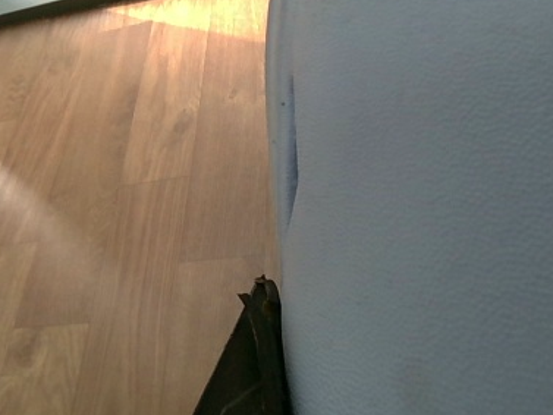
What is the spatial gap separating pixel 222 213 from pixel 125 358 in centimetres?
19.4

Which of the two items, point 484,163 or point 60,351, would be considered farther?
point 60,351

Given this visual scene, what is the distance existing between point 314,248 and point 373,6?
33 millimetres

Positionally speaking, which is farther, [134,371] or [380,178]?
[134,371]

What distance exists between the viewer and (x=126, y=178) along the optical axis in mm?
758

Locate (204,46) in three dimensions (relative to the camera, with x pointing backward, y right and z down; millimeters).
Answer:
(-876, -110, -246)

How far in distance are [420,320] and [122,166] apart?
74.3 centimetres

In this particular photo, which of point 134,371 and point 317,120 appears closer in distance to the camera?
point 317,120

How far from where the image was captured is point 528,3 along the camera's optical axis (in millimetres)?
70

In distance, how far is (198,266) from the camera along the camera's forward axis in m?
0.660

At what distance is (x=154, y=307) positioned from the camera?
64.9 centimetres

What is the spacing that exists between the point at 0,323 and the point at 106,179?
221 millimetres

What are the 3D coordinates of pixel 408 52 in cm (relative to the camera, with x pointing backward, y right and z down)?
(-7.3, 1.6, -1.9)

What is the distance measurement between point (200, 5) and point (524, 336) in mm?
962

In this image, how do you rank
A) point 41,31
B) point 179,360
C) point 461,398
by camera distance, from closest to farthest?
1. point 461,398
2. point 179,360
3. point 41,31

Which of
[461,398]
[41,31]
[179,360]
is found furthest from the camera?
[41,31]

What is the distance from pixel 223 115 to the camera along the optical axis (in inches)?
30.60

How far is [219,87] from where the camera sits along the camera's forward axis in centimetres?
81.2

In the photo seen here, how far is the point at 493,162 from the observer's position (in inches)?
2.66

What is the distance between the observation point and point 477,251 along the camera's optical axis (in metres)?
0.067

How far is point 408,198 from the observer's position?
7.0 centimetres

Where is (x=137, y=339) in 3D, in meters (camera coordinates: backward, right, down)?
(-0.635, -0.152, 0.143)
